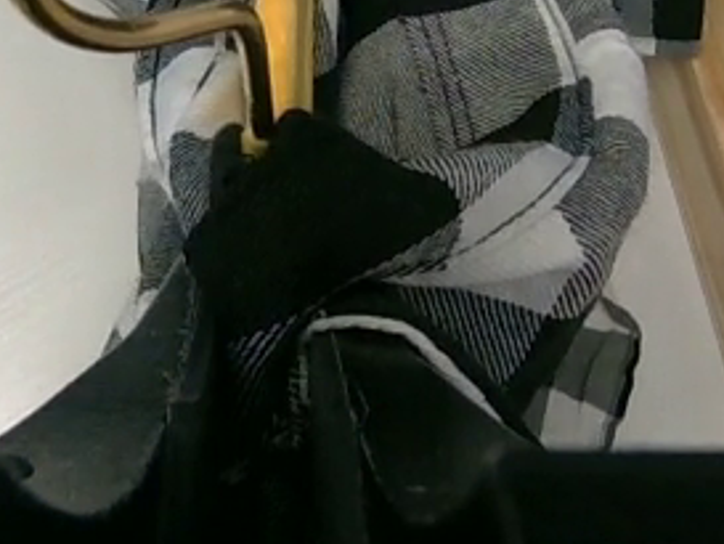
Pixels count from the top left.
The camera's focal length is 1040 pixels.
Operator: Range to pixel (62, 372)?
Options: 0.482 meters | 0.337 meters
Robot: 0.482 meters
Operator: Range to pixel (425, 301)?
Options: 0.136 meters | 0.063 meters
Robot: 0.136 meters
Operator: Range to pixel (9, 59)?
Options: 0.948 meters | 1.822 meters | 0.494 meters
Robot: 0.494 meters
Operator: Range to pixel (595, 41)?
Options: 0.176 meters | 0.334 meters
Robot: 0.176 meters
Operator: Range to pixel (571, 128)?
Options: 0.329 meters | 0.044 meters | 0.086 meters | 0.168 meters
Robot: 0.168 meters
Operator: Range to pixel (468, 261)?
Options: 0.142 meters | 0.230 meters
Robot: 0.142 meters
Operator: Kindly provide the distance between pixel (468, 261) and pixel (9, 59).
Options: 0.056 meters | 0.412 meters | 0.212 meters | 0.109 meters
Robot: 0.412 meters
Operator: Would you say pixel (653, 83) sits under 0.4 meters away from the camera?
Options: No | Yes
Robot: No
